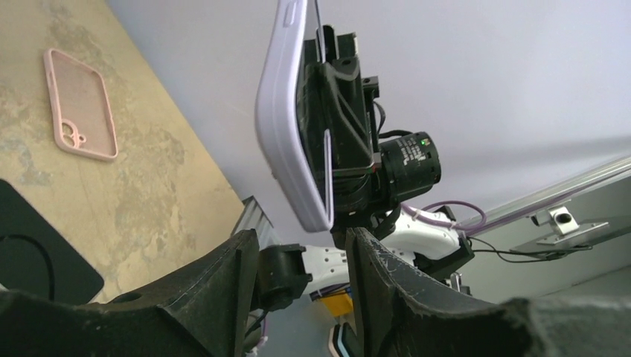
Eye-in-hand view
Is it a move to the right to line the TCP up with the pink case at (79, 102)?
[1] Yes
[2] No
2
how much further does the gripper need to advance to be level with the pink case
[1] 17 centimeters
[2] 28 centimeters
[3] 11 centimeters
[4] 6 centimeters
2
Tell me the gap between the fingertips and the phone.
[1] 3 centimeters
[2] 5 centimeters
2
